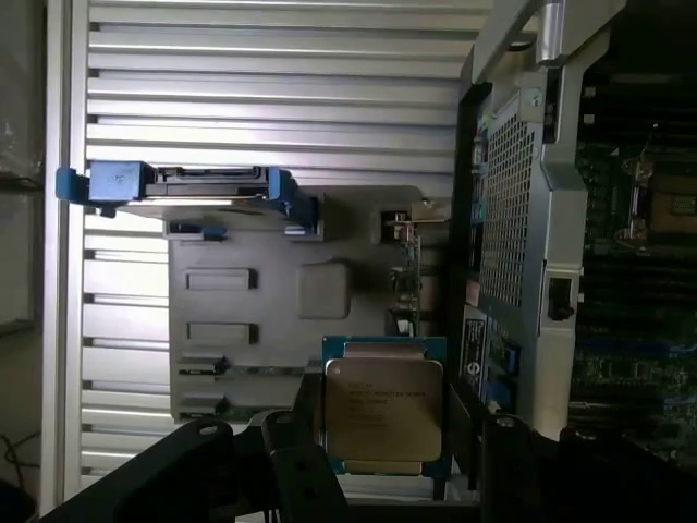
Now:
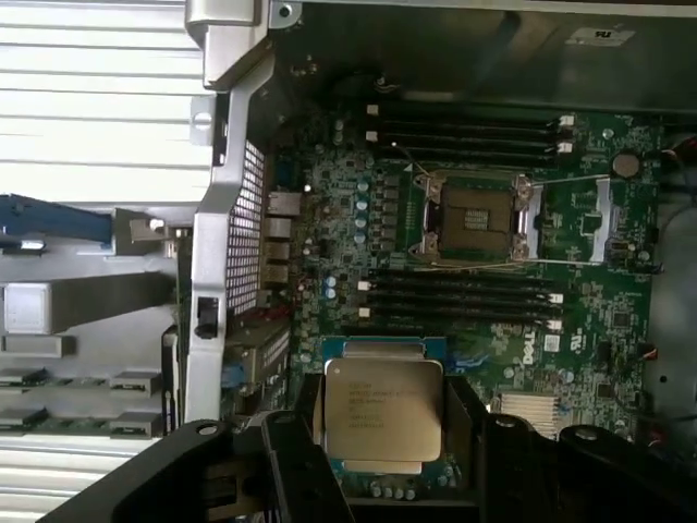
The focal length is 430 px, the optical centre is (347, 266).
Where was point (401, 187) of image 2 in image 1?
[610, 172]
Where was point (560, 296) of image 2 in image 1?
out of view
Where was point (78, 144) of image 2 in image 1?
[260, 125]
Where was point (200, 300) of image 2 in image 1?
[553, 281]
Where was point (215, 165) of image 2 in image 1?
[544, 142]
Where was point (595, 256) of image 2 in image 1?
out of view
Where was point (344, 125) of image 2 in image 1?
hidden
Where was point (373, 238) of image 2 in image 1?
hidden
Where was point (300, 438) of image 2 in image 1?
on the gripper
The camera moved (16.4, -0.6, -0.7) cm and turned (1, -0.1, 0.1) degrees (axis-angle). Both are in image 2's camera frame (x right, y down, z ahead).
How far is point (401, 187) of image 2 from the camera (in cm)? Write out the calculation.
Same point in image 1: (610, 172)
Lens distortion: small
Corrected for the turn = (610, 172) rotated by (-1, 0.1, -0.1) degrees = (610, 179)
Shift in x = 610 - 401 = 209 px
Pixels from centre = 610 - 347 = 263 px
Depth = (focal length · move right - pixels from centre · move ahead) / shift = (430 · 16.4 - 263 · (-0.7)) / 209 = (7052 - (-184.1)) / 209 = 7236.1 / 209 = 34.6 cm
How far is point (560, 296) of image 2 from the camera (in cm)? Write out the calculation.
Same point in image 1: out of view, so can't triangulate
Depth by eye ≈ 32.7 cm
